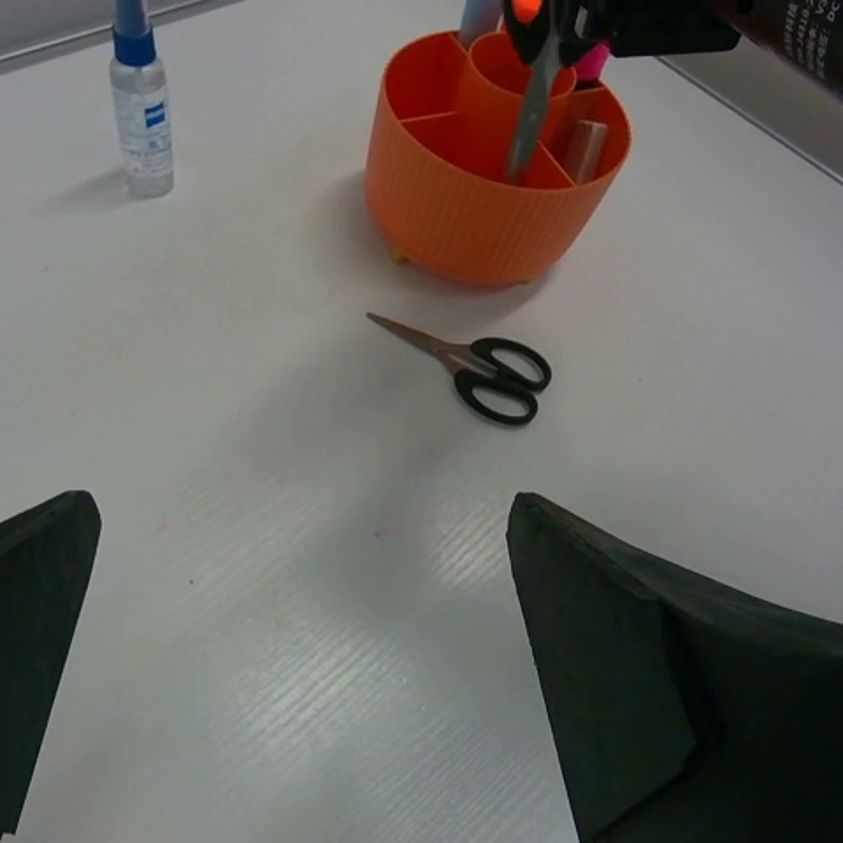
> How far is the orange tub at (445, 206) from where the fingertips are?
about 0.279 m
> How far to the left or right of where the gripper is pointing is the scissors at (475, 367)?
right 0.095 m
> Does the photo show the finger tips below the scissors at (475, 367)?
yes
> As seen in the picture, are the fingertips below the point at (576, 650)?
no
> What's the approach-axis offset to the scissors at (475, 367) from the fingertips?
about 0.206 m
